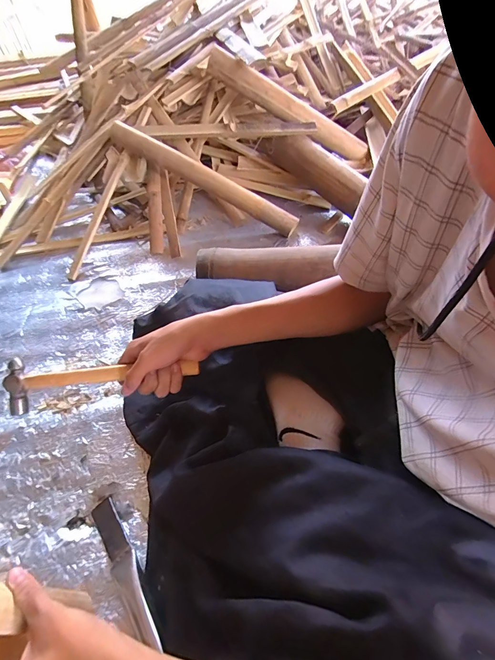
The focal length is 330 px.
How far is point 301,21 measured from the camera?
1098 millimetres

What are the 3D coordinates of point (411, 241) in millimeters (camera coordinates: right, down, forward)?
(161, -87, 327)

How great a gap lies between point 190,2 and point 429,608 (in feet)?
4.948

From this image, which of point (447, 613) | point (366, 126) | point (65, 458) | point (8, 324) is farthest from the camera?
point (366, 126)

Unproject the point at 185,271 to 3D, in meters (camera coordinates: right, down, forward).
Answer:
(-0.151, -0.143, 0.814)

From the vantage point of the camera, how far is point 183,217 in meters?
0.923

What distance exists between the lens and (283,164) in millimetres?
913

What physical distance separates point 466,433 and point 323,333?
24.8cm

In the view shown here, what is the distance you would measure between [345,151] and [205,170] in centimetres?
45.2

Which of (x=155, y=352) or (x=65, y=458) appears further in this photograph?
(x=65, y=458)

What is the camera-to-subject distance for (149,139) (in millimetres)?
843

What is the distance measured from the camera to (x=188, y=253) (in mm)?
858

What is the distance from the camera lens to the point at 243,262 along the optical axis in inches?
27.25

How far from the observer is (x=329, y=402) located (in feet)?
1.536

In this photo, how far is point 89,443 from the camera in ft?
1.897

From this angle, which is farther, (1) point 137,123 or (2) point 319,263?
(1) point 137,123

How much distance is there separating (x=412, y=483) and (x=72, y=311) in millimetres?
724

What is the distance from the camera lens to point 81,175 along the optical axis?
92.9cm

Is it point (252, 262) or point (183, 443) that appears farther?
point (252, 262)

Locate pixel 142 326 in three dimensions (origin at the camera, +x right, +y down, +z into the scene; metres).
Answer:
(-0.199, -0.006, 0.632)

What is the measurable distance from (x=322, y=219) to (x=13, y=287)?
2.634 ft

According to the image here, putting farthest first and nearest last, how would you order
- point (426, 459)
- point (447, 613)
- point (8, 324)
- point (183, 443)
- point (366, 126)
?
point (366, 126) → point (8, 324) → point (183, 443) → point (426, 459) → point (447, 613)

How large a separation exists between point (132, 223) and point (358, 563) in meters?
0.935
